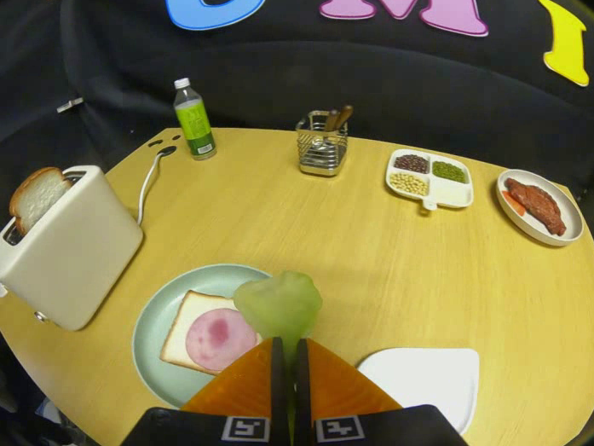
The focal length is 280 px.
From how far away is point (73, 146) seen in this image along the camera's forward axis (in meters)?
0.72

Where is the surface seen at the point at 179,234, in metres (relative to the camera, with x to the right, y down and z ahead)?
(-0.189, 0.021, 0.421)

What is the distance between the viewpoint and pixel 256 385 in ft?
0.31

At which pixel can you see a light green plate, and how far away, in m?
(152,333), 0.267 m

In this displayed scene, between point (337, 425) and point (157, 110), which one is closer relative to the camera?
point (337, 425)

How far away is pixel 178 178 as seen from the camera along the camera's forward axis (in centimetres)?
56.5

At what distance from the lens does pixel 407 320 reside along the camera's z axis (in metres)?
0.28

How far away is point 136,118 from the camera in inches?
32.06

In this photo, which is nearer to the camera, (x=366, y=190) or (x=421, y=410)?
(x=421, y=410)

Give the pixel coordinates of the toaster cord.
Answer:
(143, 194)

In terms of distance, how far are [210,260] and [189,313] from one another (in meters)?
0.11

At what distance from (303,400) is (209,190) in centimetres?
48.5

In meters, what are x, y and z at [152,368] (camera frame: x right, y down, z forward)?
(-0.156, 0.177, 0.231)

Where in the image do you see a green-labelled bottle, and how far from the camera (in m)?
[193,121], 0.530 m

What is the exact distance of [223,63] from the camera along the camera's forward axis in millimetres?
596

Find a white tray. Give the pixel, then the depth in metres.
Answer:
[427, 380], 0.214 metres

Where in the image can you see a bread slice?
(38, 195)

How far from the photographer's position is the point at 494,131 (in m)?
0.50

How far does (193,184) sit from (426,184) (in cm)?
44.4

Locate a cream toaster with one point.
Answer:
(69,248)

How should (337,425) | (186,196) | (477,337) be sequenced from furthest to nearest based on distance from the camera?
(186,196) → (477,337) → (337,425)

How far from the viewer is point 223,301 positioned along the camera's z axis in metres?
0.29

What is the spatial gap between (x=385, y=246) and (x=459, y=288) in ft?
0.40
